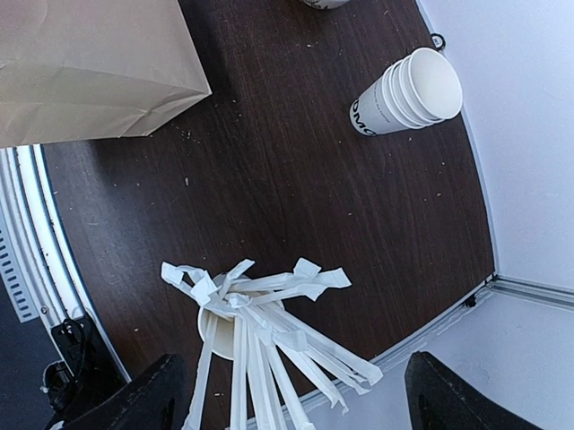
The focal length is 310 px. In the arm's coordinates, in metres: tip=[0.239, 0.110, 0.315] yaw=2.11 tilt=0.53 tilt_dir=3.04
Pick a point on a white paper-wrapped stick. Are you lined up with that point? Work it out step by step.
White paper-wrapped stick: at (206, 358)
Going straight down, the gripper lands at: (217, 257)
Offset right in the picture ≈ -0.027 m
Offset up in the picture ≈ -0.066 m
Picture right, in the arm's axes = (cos(yaw), sin(yaw)) = (cos(2.11), sin(2.11)) = (-0.513, 0.858)
Picture up, in the arm's axes = (-sin(yaw), cos(yaw)) = (-0.858, -0.513)
Move = offset right * picture right + offset up * picture up = -0.027 * (-0.513, 0.858) + (-0.066) * (-0.858, -0.513) = (0.070, 0.011) m
Target = tip + move = (0.239, 0.110) + (0.070, 0.011) = (0.309, 0.121) m
Length of the move = sqrt(0.070^2 + 0.011^2) = 0.071 m
Lined up (within 0.02 m)? 0.071 >= 0.02, so no
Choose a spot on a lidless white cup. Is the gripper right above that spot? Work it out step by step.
Lidless white cup: at (371, 116)
Going straight down, the gripper lands at: (217, 257)
Offset right in the picture ≈ 0.196 m
Offset up in the picture ≈ 0.181 m
Picture right, in the arm's axes = (cos(yaw), sin(yaw)) = (cos(2.11), sin(2.11)) = (-0.513, 0.858)
Picture up, in the arm's axes = (-sin(yaw), cos(yaw)) = (-0.858, -0.513)
Move = offset right * picture right + offset up * picture up = 0.196 * (-0.513, 0.858) + 0.181 * (-0.858, -0.513) = (-0.256, 0.075) m
Target = tip + move = (0.239, 0.110) + (-0.256, 0.075) = (-0.017, 0.185) m
Length of the move = sqrt((-0.256)^2 + 0.075^2) = 0.267 m
Lined up (within 0.02 m)? 0.267 >= 0.02, so no
